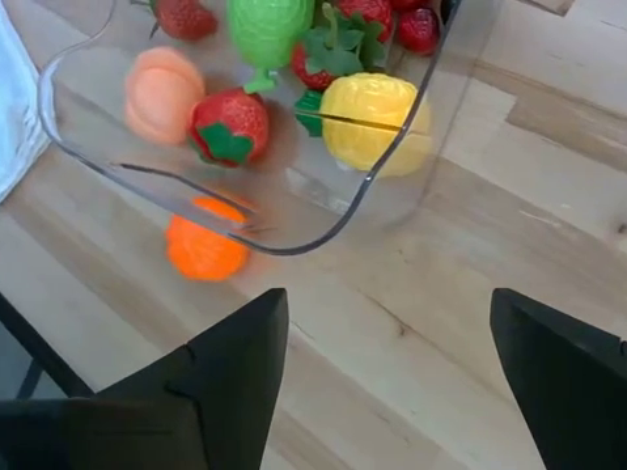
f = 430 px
Q1. How far should the jaws open to grab the strawberry @ column 229, row 117?
A) 1.8 cm
B) 2.8 cm
C) 4.4 cm
A1. C) 4.4 cm

Q2. For this photo, is the strawberry @ column 229, row 117 or the yellow fruit closer to the camera?
A) the yellow fruit
B) the strawberry
A2. A) the yellow fruit

